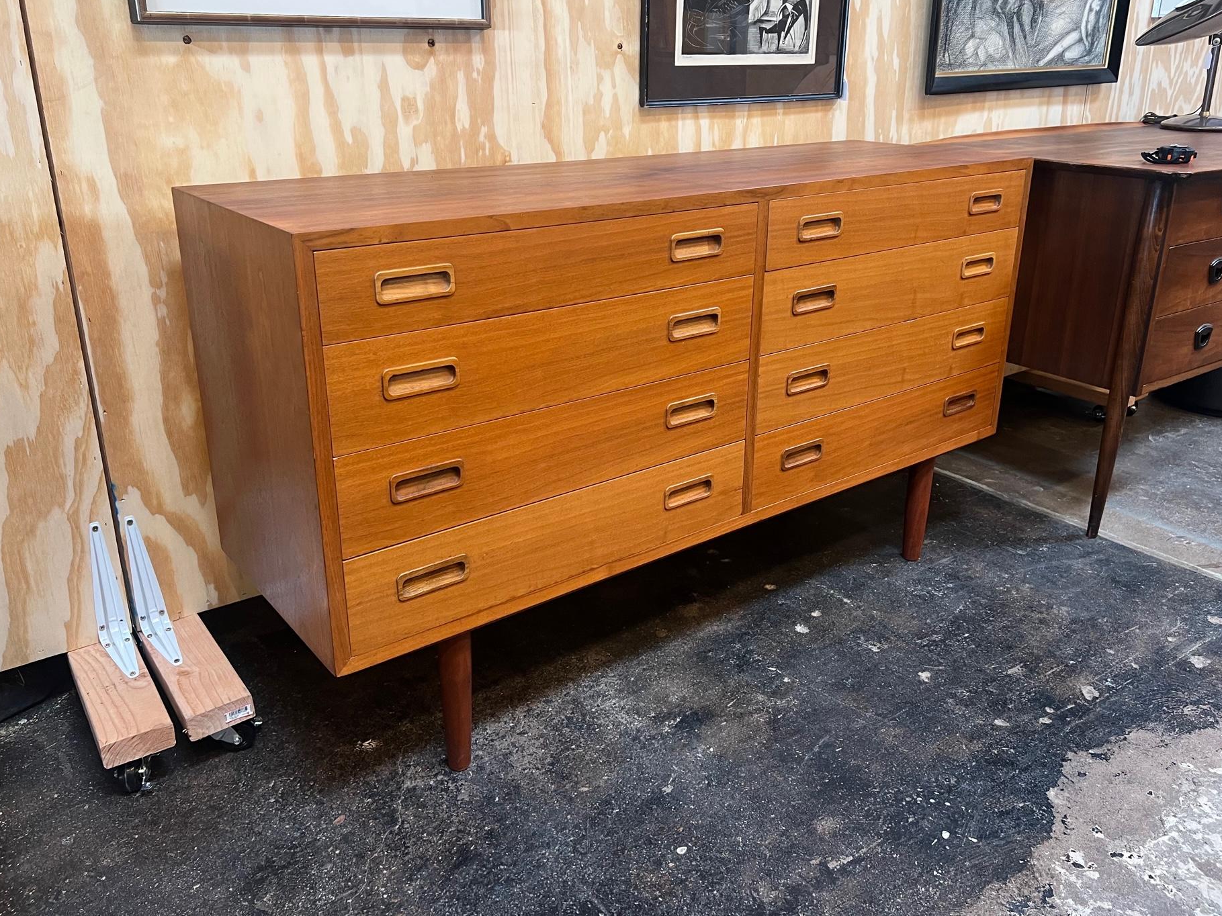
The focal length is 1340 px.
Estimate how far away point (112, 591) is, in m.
2.247
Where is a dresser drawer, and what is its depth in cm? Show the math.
Pixel: (525, 269)
Edge pixels: (322, 297), (753, 236)
Span in the image = √((753 − 322)² + (297 − 236)²) = 435 px
Physical span ≈ 60.7 cm
Distance = focal length × physical span ÷ span in the image = 1340 × 60.7 ÷ 435 = 187.0 cm
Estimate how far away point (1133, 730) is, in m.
2.210
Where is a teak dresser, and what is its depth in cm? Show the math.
Pixel: (574, 365)
Edge pixels: (215, 446), (1014, 277)
Span in the image = √((1014 − 215)² + (446 − 277)²) = 817 px
Physical span ≈ 123.0 cm
Distance = focal length × physical span ÷ span in the image = 1340 × 123.0 ÷ 817 = 201.7 cm
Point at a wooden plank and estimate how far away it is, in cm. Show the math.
Pixel: (200, 682)
Edge pixels: (173, 624), (224, 728)
Span in the image = √((224 − 173)² + (728 − 624)²) = 116 px
Physical span ≈ 18.4 cm
Distance = focal length × physical span ÷ span in the image = 1340 × 18.4 ÷ 116 = 212.6 cm
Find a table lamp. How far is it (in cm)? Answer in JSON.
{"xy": [1214, 29], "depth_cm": 330.3}
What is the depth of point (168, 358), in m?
2.194
